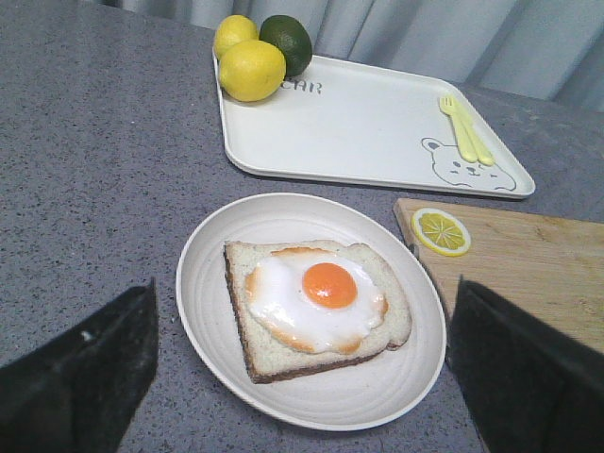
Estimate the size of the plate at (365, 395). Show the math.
Physical size: about 19.4 cm
Edges: (183, 248), (437, 375)
Size in pixels = sqrt((437 - 183)^2 + (375 - 248)^2) = 284 px
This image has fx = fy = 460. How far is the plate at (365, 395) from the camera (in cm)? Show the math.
Depth = focal length * physical size / size in pixels = 460 * 19.4 / 284 = 31.4 cm
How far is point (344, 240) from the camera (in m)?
0.405
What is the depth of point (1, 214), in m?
0.334
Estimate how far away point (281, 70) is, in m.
0.528
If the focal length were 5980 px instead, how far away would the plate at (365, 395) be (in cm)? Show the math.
Depth = focal length * physical size / size in pixels = 5980 * 19.4 / 284 = 408.5 cm
